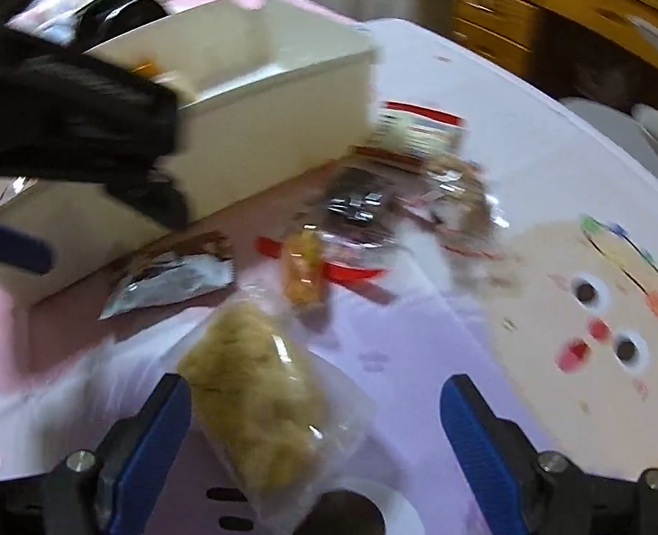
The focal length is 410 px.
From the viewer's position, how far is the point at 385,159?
28.1cm

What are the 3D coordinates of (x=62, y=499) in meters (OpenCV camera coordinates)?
(-0.053, 0.047, 0.058)

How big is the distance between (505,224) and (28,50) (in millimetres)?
265

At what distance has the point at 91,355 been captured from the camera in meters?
0.209

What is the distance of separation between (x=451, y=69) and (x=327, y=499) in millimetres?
416

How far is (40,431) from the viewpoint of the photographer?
0.584 feet

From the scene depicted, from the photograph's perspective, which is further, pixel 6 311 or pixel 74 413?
pixel 6 311

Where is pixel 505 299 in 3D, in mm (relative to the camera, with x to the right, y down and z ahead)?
(101, 18, 216)

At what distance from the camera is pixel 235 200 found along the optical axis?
270mm

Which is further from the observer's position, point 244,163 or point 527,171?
point 527,171

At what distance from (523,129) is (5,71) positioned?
363 millimetres

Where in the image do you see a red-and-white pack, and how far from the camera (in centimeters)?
[420,128], 29.5 centimeters

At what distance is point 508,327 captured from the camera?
0.205 m

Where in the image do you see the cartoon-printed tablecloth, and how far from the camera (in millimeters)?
(610, 332), 196 millimeters

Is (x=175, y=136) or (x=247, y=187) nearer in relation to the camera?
(x=175, y=136)

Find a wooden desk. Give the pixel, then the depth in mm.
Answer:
(578,1), 778 mm

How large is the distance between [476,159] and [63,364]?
32.3 cm

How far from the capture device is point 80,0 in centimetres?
103.3

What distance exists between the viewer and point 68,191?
0.626 ft

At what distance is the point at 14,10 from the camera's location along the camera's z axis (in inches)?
2.83
